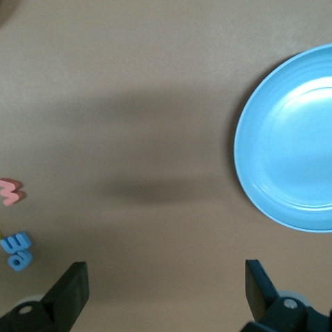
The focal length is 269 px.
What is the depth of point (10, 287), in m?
0.394
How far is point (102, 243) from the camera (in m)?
0.358
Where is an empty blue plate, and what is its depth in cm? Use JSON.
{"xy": [324, 135], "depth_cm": 28.8}
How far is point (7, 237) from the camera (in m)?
0.367
